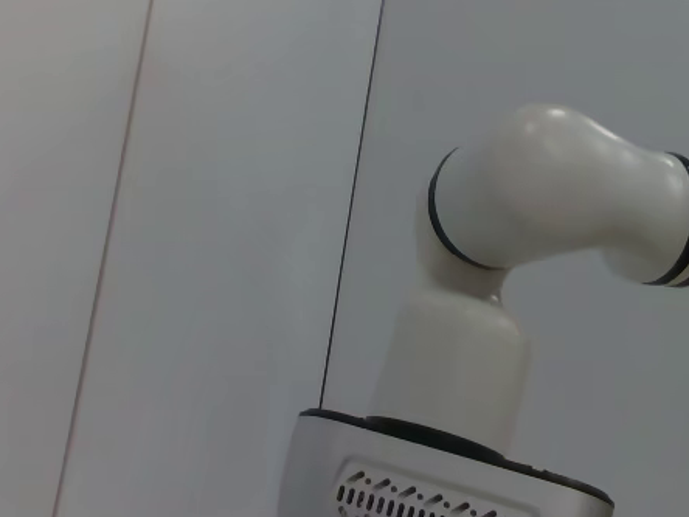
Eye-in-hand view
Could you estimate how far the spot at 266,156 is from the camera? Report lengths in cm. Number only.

89.1

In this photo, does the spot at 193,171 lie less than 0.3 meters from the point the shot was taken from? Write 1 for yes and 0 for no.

0

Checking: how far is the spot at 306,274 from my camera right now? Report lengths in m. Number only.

0.977

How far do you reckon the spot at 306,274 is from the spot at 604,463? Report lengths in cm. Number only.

34.7

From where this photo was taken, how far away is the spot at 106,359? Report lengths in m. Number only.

0.699

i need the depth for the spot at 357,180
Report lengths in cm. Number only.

106.3

